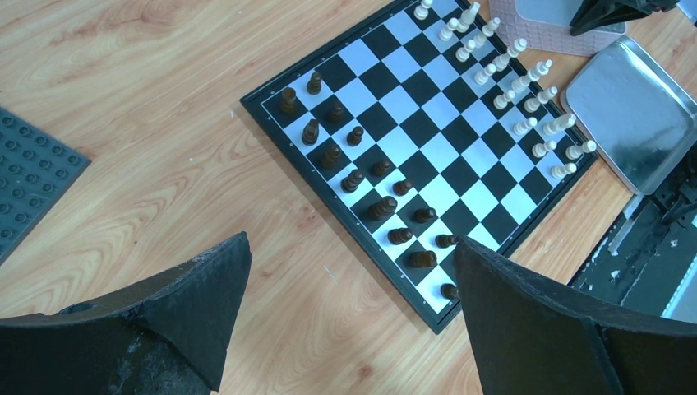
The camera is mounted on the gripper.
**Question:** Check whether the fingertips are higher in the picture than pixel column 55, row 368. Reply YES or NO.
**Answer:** YES.

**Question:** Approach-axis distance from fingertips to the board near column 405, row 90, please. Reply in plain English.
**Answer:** Approx. 277 millimetres.

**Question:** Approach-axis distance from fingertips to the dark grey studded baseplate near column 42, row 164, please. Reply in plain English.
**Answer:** Approx. 147 millimetres.

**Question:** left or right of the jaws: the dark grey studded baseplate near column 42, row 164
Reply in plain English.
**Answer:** Left, as far as I can tell.

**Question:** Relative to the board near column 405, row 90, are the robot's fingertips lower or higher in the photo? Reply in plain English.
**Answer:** The robot's fingertips are lower in the photo.

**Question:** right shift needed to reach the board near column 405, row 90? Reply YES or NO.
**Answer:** YES

